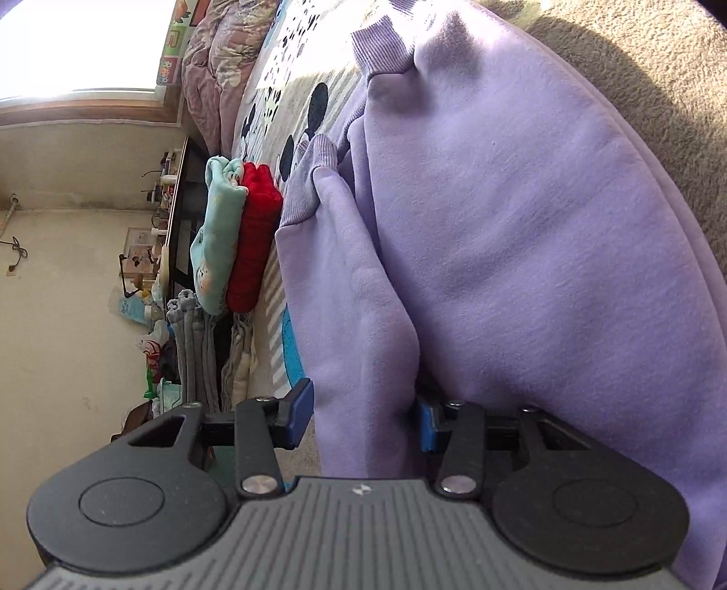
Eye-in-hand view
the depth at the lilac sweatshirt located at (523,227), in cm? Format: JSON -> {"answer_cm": 9.9}
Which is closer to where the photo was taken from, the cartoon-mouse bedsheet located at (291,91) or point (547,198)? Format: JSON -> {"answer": "point (547,198)"}
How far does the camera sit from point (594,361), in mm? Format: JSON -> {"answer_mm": 74}
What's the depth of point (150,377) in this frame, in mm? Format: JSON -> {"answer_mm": 1283}
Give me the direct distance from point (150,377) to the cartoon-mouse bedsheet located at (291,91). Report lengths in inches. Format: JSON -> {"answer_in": 53.0}
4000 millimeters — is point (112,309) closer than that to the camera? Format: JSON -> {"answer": true}
